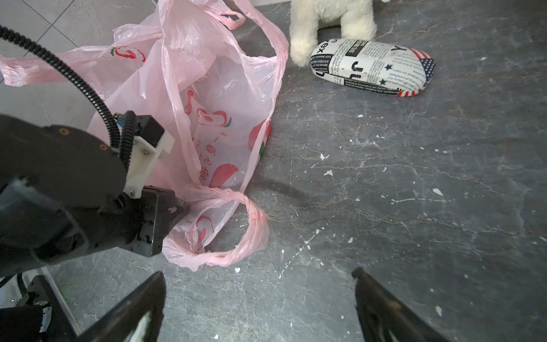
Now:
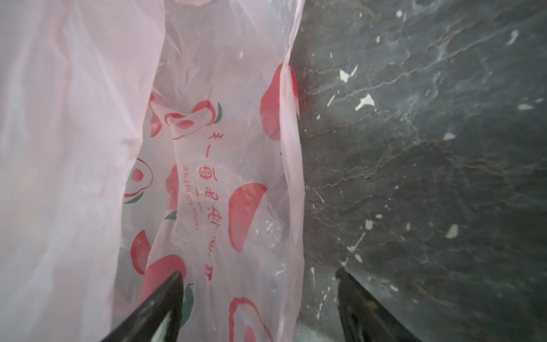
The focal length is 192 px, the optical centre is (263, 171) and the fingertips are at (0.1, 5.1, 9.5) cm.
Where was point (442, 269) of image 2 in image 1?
[343, 256]
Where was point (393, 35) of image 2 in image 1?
[346, 148]
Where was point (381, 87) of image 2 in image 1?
[337, 169]
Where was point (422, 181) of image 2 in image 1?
[344, 216]
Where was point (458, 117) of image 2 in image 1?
[362, 193]
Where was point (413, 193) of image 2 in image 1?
[339, 220]
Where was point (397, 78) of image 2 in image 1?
[344, 168]
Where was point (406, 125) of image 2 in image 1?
[343, 189]
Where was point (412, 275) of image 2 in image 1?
[331, 257]
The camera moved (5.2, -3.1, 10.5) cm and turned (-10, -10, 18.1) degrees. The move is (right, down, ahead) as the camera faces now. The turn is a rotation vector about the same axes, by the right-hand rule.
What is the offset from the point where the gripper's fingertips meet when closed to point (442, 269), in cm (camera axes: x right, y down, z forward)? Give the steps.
In image 1: (343, 256)
Lens distortion: small
Without the rotation = (343, 256) rotated by (10, 10, -18.1) degrees = (399, 190)
Shift in y = 190 - 269 = -79 px
Pixels from centre = 190 - 171 = 19 px
Depth = (focal length * move down - pixels from centre * move ahead) / shift = (192 * (-3.1) - 19 * 10.5) / (-79) = (-595.2 - 199.5) / (-79) = -794.7 / (-79) = 10.1 cm
Right of the camera ≈ 9.5 cm
Down from the camera ≈ 4.8 cm
Offset = (right, down, depth) - fingertips = (9.5, 4.8, 10.1) - (0.1, 5.1, 9.5) = (9.4, -0.3, 0.6) cm
Would the fingertips close on that exact spot? no
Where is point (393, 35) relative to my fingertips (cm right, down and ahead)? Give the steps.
In image 1: (346, 148)
Lens distortion: small, but non-square pixels can throw off triangulation
Depth by eye ≈ 11.9 cm
Right of the camera ≈ 8.1 cm
Down from the camera ≈ -7.9 cm
Offset = (right, down, depth) - fingertips = (8.1, -7.9, 11.9) - (0.1, 5.1, 9.5) = (8.0, -13.0, 2.4) cm
Would the fingertips close on that exact spot? no
